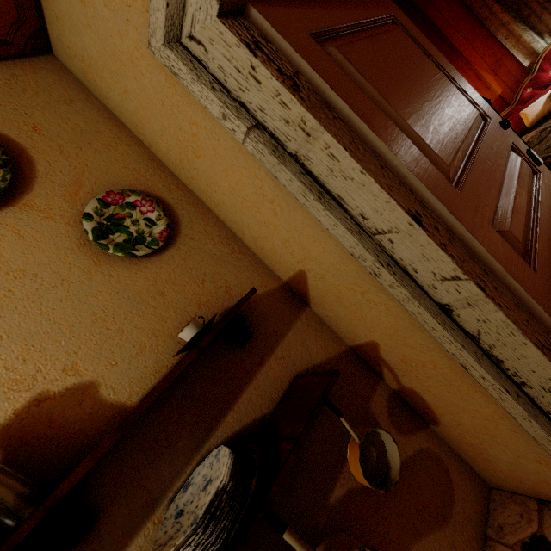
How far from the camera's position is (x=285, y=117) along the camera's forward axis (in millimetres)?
793

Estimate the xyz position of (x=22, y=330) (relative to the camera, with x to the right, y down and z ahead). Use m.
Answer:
(-0.77, 0.17, 0.83)

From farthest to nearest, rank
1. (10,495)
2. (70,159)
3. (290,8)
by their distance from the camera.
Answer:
(70,159) → (290,8) → (10,495)

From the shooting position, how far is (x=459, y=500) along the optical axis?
1.26 meters

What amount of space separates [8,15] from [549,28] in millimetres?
4692

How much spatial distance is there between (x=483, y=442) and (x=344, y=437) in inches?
24.1

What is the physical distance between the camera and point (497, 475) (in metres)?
1.28

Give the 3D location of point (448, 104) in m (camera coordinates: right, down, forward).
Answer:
(0.73, -0.72, 1.16)

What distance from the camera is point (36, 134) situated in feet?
3.53

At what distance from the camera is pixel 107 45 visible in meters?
1.02

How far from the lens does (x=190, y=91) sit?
88cm

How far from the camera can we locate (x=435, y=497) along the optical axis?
3.99ft

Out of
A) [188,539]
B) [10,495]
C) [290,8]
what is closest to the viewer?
[10,495]

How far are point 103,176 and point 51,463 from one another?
3.26 ft

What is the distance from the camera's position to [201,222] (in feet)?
4.06

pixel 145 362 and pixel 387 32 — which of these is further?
pixel 387 32

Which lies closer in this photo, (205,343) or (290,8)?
(205,343)

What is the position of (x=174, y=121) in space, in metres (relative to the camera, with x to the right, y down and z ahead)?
(-0.39, -0.60, 1.07)

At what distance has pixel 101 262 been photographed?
1000 millimetres

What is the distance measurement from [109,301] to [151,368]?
10.8 inches

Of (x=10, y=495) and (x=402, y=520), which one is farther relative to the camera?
(x=402, y=520)

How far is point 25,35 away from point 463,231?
182 cm

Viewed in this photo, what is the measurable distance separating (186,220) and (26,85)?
84 centimetres
